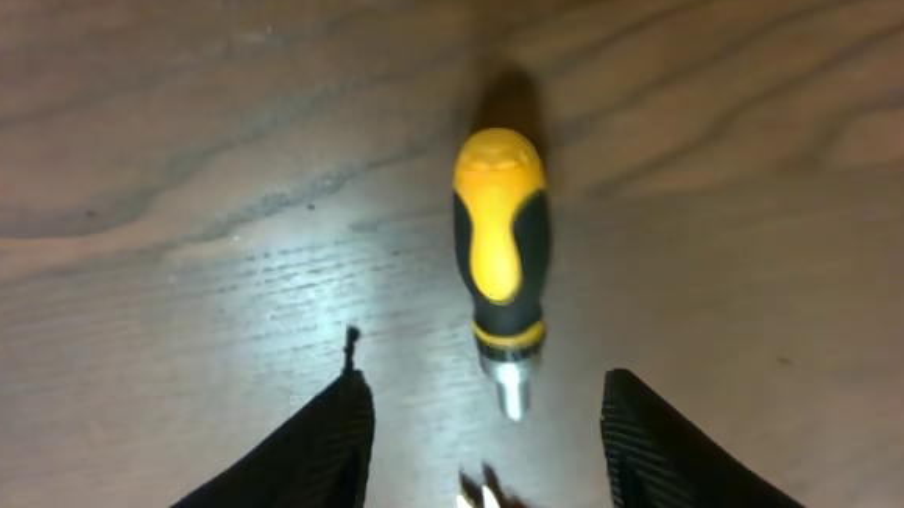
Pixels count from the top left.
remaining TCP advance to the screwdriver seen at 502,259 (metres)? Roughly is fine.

About 0.05 metres, forward only.

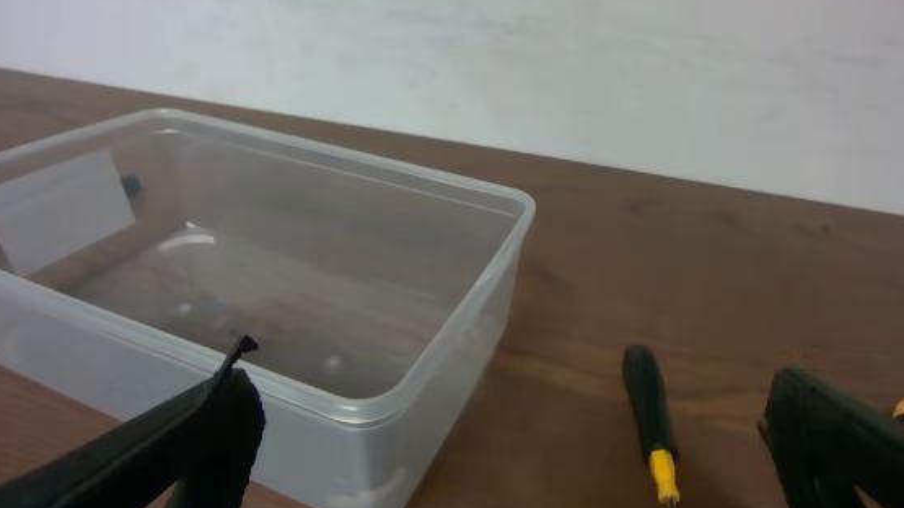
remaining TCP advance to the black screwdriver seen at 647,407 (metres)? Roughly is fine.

About 0.16 metres, forward only.

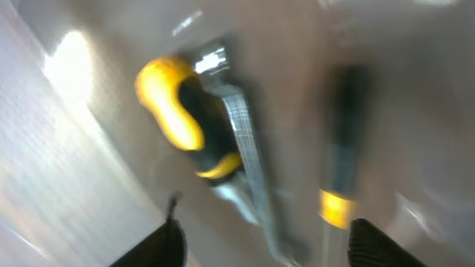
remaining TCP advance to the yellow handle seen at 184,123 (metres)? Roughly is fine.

About 0.09 metres, forward only.

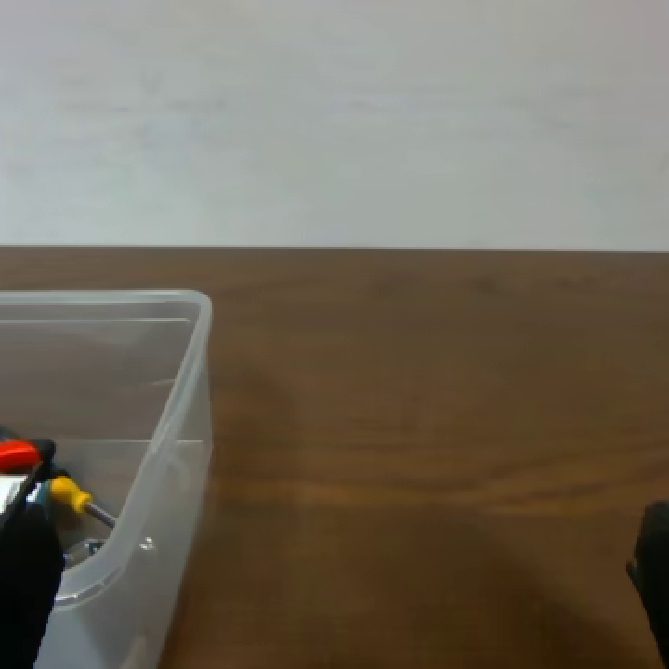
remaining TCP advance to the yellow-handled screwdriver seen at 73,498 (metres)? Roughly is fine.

About 0.17 metres, forward only.

